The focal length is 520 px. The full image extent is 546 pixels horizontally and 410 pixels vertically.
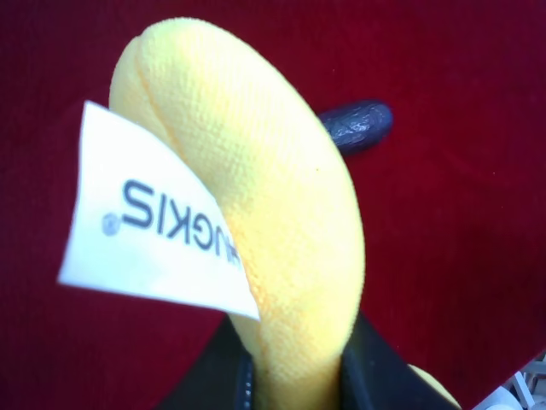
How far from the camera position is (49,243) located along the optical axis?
1.198 feet

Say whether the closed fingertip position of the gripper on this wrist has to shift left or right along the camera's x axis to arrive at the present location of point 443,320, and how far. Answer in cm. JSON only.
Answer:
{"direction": "right", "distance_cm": 14.4}

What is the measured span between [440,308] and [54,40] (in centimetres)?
38.7

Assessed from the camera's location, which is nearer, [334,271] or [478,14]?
[334,271]

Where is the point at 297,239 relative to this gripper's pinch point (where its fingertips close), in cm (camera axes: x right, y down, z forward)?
(0.0, -2.2, -3.4)

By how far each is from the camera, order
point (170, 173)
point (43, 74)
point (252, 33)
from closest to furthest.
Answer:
point (170, 173) → point (43, 74) → point (252, 33)

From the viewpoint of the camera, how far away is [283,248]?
0.09 metres

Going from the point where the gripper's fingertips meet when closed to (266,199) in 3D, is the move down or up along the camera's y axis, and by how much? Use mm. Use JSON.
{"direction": "up", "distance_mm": 29}

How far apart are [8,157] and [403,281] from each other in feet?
1.08

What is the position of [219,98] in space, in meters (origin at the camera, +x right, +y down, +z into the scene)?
(-0.009, -0.017, 0.082)

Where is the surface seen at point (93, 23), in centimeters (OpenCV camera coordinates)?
(-14.4, -14.5, 41.6)

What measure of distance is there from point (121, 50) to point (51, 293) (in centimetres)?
19.6

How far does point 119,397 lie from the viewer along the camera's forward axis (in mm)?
357

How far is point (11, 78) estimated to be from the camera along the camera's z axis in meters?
0.38

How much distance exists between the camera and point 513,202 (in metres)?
0.51

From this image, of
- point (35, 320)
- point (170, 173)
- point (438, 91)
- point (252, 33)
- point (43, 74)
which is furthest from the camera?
point (438, 91)

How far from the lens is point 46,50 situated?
0.40m

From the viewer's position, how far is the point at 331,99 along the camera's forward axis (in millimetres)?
475

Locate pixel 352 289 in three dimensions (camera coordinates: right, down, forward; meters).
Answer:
(0.014, 0.015, 0.092)

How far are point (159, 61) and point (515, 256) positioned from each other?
1.591 feet

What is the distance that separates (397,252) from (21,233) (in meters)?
0.30

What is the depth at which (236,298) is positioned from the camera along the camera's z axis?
3.12 inches

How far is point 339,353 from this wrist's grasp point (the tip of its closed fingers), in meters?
0.03

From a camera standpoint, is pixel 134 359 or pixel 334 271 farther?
pixel 134 359

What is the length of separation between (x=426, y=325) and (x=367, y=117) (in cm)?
18.7

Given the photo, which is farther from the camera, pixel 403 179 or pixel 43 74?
pixel 403 179

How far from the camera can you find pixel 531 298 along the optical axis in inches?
19.29
